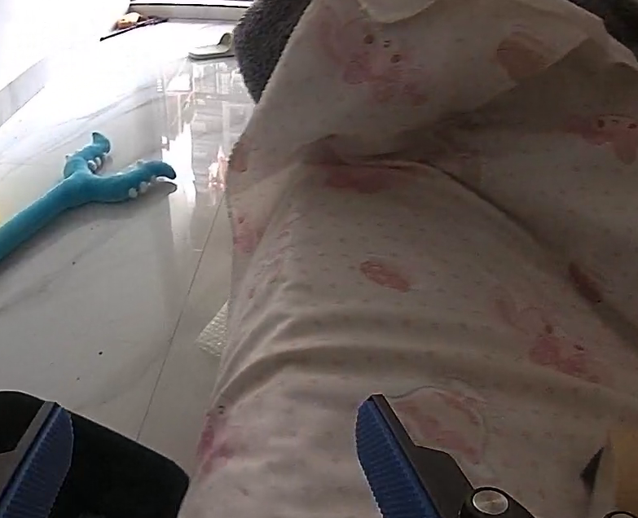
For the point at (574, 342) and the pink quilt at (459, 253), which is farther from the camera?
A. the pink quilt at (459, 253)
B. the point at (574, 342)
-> A.
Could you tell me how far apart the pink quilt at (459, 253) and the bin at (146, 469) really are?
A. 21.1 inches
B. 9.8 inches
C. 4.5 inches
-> B.
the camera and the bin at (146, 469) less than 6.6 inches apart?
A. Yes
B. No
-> B.
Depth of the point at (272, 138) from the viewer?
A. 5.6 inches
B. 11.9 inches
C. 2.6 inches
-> B.
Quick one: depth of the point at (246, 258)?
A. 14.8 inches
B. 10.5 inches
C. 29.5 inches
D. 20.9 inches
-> A.
